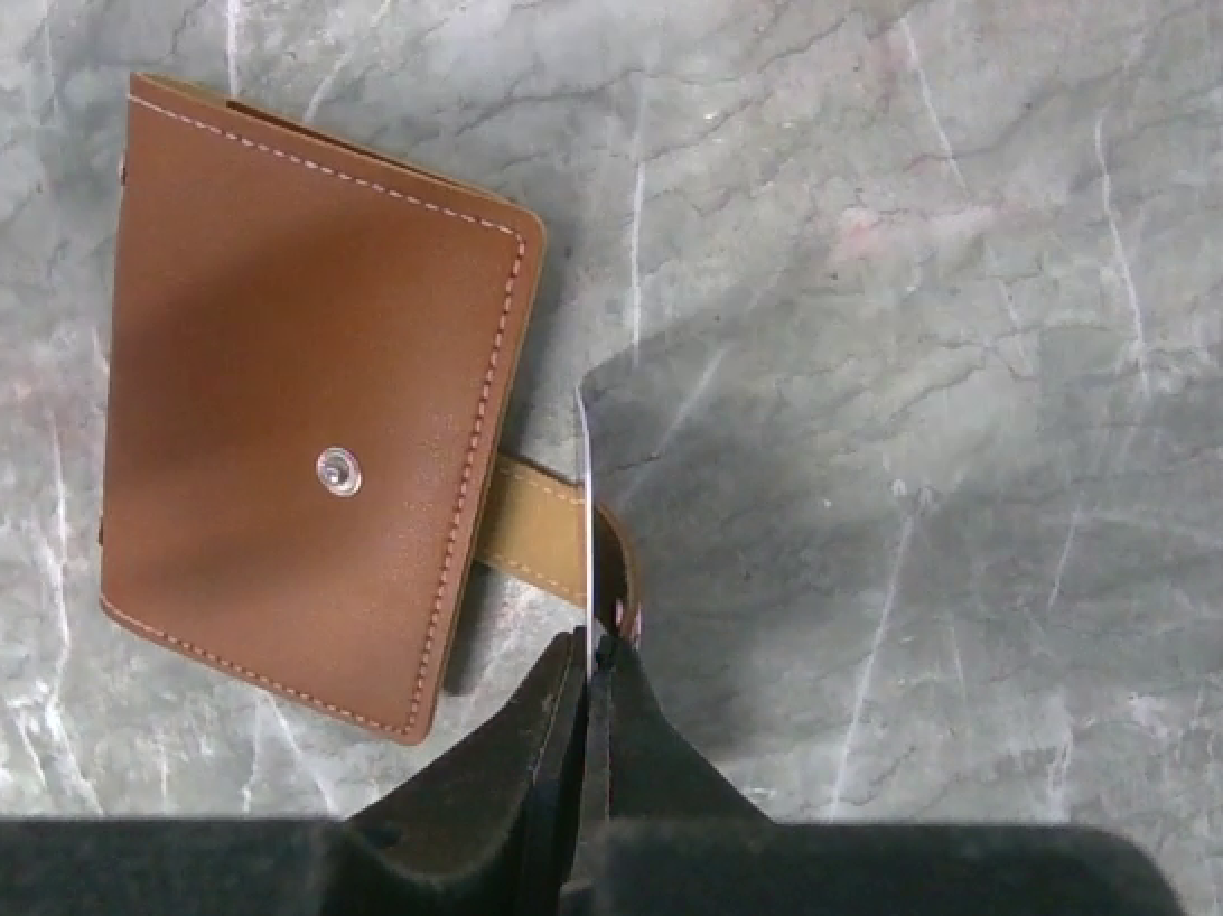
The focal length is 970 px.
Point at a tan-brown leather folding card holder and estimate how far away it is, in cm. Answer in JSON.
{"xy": [325, 274], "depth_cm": 15.9}
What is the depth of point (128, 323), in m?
0.175
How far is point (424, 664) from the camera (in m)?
0.181
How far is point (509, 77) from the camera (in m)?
0.153
